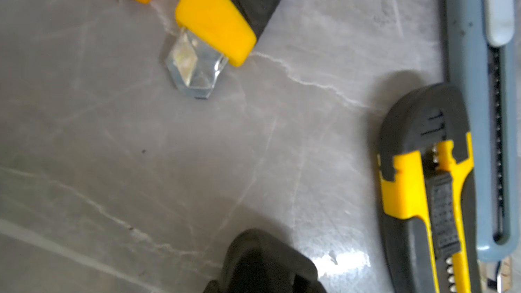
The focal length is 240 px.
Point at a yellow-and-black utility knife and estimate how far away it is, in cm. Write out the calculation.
Pixel: (426, 158)
Endpoints: (383, 235), (475, 228)
Size in pixels = sqrt((475 - 383)^2 + (235 - 228)^2) = 92 px
Physical size: about 3.9 cm
Distance = focal length * physical size / size in pixels = 240 * 3.9 / 92 = 10.2 cm
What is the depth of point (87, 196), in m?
0.089
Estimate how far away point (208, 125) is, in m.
0.095
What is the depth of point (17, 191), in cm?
8.5
